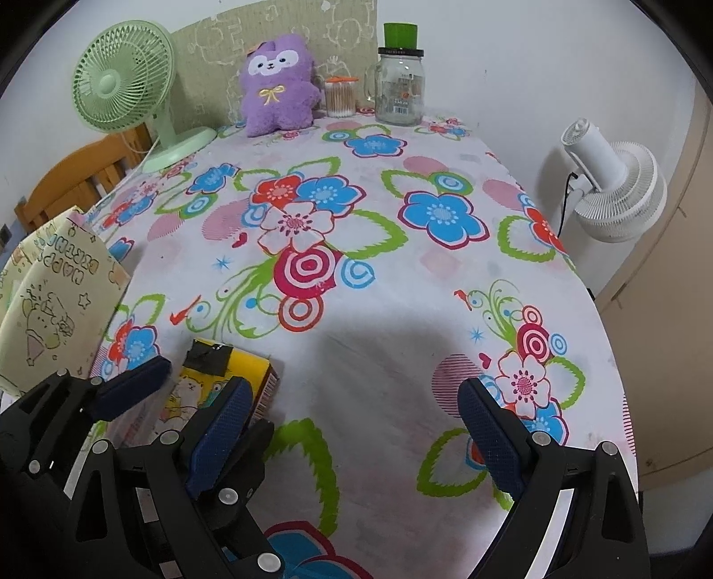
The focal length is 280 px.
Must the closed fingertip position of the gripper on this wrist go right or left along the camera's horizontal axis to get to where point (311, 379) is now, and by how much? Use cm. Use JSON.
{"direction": "left", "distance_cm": 2.5}

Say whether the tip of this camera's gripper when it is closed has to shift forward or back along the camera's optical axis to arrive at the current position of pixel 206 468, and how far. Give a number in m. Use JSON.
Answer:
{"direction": "back", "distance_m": 0.064}

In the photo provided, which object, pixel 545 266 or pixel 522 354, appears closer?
pixel 522 354

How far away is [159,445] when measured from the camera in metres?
0.061

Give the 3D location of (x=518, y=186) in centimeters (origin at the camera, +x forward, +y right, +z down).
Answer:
(26.8, 19.8, -14.3)

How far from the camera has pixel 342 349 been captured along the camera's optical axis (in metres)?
0.156

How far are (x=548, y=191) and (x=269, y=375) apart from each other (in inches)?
32.57

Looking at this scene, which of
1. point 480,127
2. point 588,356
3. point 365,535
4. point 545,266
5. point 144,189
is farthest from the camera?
point 480,127

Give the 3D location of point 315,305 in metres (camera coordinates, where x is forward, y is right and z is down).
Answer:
(0.174, -0.025, 0.001)

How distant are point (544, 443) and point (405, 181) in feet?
0.861

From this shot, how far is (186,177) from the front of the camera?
31.7 cm

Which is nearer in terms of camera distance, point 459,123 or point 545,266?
point 545,266

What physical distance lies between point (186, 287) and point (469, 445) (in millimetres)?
223

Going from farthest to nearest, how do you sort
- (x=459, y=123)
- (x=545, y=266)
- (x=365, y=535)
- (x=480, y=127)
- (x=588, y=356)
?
(x=480, y=127)
(x=459, y=123)
(x=545, y=266)
(x=588, y=356)
(x=365, y=535)

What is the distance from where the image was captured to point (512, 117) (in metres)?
0.441

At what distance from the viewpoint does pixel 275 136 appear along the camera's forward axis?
37.7 centimetres

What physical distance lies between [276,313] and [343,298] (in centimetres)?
4.4

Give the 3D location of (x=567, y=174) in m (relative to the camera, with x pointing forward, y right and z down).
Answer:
(0.525, 0.594, -0.363)

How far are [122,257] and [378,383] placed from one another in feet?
0.979

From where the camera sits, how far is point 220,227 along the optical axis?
23.0 cm

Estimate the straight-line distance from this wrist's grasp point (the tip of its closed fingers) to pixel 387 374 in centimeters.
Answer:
2.4

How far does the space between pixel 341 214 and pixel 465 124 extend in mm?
376

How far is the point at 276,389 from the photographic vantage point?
0.142m

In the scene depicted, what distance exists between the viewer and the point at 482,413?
0.087 metres

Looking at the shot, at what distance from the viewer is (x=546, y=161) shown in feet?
1.682

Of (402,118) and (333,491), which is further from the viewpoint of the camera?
(402,118)

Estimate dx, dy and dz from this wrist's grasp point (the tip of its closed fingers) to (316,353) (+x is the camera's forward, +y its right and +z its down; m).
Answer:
(0.026, -0.023, -0.009)
